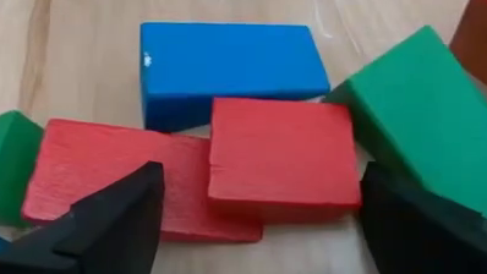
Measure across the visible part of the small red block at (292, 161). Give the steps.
True size ≈ 3.8 cm
Edges: (208, 159), (356, 164)
Size in pixels = √((356 - 208)² + (164 - 159)²) = 148 px
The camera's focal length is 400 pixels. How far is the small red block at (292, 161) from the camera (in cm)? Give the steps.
Distance = focal length · true size / size in pixels = 400 · 3.8 / 148 = 10.3 cm
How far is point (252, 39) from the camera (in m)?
0.132
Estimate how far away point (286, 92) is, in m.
0.124
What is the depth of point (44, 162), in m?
0.107
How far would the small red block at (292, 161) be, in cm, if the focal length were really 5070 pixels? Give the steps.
Distance = focal length · true size / size in pixels = 5070 · 3.8 / 148 = 130.2 cm
